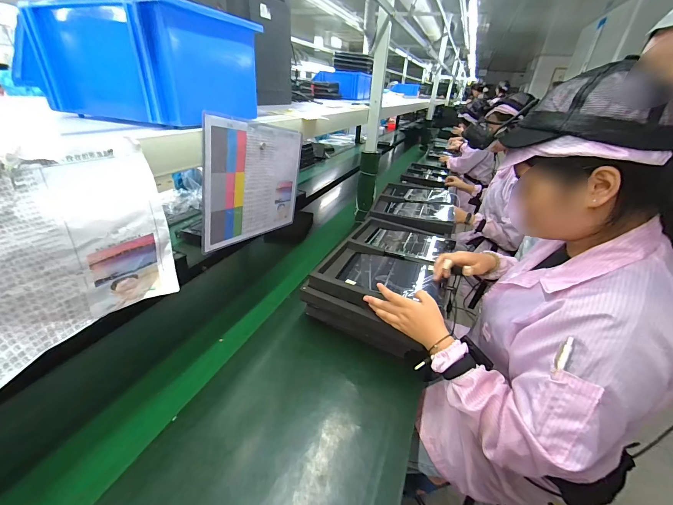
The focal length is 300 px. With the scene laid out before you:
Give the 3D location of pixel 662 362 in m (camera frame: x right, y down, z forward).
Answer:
(0.398, 0.134, 0.367)

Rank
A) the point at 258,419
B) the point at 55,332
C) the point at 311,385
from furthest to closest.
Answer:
the point at 311,385 → the point at 258,419 → the point at 55,332

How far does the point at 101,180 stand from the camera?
0.321 m

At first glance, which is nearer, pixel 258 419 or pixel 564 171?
pixel 564 171

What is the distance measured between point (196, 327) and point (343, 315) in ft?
1.200

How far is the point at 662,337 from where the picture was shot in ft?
1.187

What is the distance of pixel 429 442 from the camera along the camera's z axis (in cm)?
67.9

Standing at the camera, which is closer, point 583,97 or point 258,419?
point 583,97

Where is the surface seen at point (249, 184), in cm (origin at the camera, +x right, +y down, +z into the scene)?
(-16.3, -12.7, 56.5)

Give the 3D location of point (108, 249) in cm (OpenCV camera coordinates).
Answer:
(-25.7, -0.4, 33.9)

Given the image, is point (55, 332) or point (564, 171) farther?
point (564, 171)

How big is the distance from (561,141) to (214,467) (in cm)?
69.8

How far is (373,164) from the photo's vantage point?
49.12 inches

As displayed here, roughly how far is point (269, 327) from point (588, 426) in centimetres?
60.9

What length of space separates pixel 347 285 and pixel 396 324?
14.0 cm

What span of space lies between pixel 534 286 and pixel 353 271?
0.405 m

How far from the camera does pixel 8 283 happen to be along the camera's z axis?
277 mm

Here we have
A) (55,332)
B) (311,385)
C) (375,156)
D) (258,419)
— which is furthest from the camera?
(375,156)

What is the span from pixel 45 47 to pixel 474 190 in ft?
6.365

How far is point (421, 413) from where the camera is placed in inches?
27.94

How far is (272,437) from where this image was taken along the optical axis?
20.05 inches

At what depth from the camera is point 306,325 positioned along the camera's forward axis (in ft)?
2.533

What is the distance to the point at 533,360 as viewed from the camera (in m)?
0.485
